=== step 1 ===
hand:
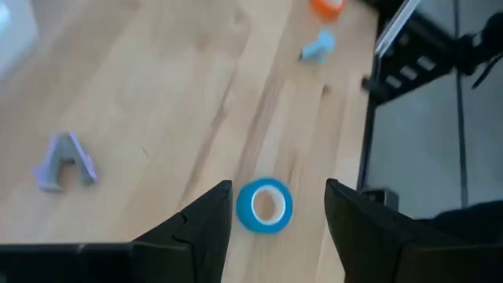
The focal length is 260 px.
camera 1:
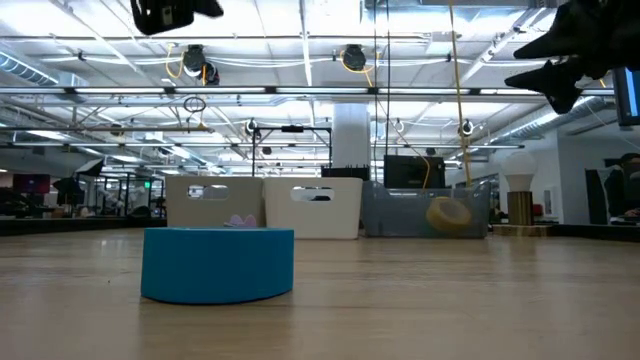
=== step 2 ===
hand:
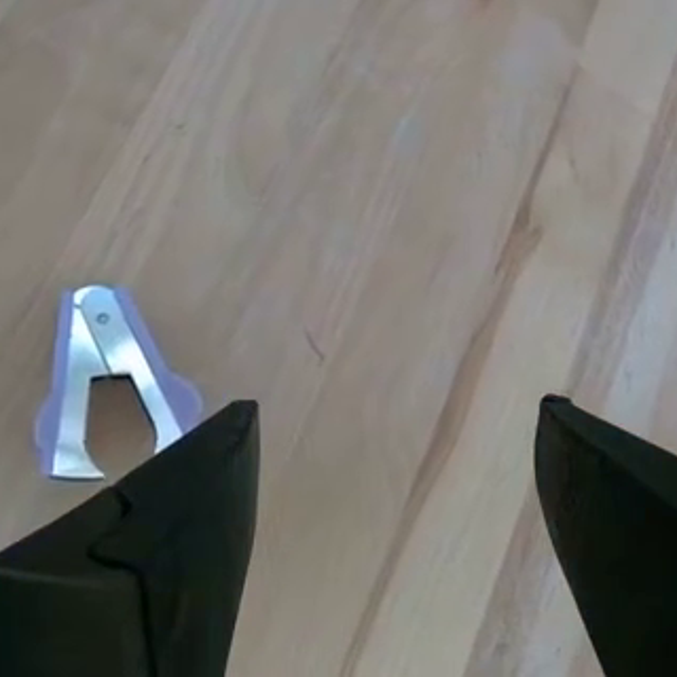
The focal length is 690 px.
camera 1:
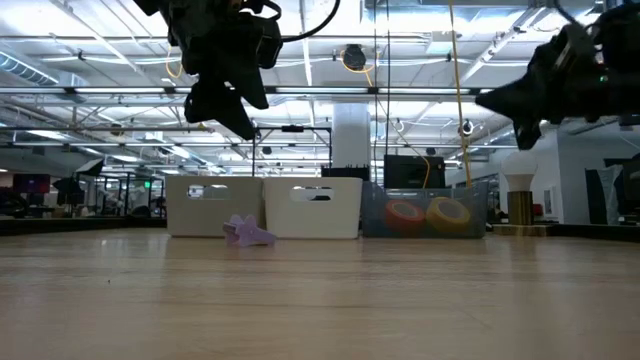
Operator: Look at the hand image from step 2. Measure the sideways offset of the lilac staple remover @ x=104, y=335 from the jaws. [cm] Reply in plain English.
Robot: The side offset from the fingertips to the lilac staple remover @ x=104, y=335 works out to 7.4 cm to the left.
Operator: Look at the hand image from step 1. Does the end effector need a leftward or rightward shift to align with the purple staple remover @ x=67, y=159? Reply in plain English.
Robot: Relative to my fingers, the purple staple remover @ x=67, y=159 is on my left.
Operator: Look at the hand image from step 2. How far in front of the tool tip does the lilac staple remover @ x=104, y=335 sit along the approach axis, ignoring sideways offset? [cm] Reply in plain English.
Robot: Along the tool axis, the lilac staple remover @ x=104, y=335 sits beyond the tool tip by 8.1 cm.
